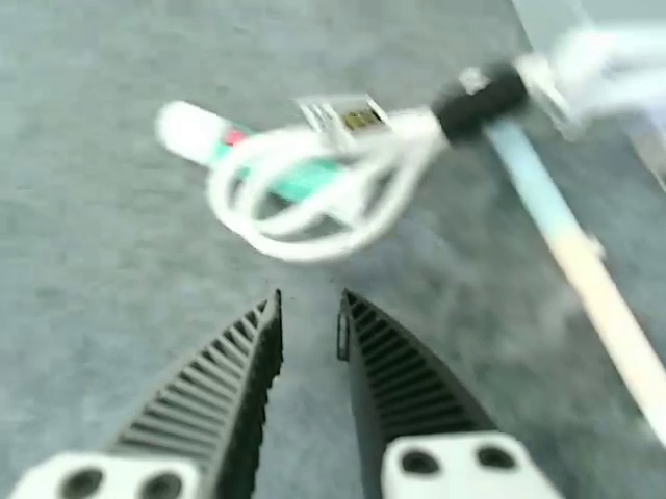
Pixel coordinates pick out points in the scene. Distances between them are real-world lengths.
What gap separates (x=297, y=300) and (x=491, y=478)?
109 millimetres

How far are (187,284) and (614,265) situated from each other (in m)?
0.155

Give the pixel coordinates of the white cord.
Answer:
[312, 208]

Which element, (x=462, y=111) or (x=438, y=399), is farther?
(x=462, y=111)

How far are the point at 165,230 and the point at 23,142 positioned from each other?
76mm

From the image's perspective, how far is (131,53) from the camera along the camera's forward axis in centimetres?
20.5

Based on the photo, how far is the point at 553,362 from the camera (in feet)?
0.527

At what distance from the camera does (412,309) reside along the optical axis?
0.168 m

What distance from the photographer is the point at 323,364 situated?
0.165m

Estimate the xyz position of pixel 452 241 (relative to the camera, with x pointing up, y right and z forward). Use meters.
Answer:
(0.003, 0.045, 0.174)

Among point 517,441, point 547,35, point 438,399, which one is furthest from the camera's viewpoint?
point 547,35

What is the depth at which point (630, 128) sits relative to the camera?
0.178 meters

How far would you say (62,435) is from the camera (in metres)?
0.161

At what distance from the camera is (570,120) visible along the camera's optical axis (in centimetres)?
16.2

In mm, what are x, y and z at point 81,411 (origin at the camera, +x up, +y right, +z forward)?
(-56, -87, 163)

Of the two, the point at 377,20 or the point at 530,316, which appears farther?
the point at 377,20

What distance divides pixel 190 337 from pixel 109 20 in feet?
0.487

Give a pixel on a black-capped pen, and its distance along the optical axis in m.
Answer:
(562, 243), 0.162 m

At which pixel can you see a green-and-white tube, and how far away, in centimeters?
(203, 134), 17.2 centimeters

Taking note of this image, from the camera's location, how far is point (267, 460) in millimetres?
157
